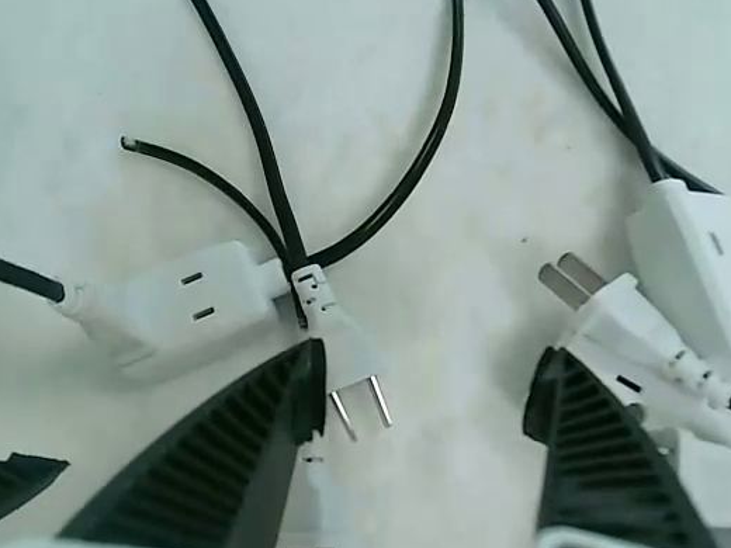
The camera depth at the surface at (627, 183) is 0.196 m.
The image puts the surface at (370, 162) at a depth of 0.210 m.
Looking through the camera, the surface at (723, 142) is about 0.195 m away.
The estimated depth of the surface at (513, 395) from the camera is 0.185 m.
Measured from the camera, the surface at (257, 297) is 0.191 m away.
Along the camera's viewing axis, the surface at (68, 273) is 0.216 m out.
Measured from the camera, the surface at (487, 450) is 0.182 m away.
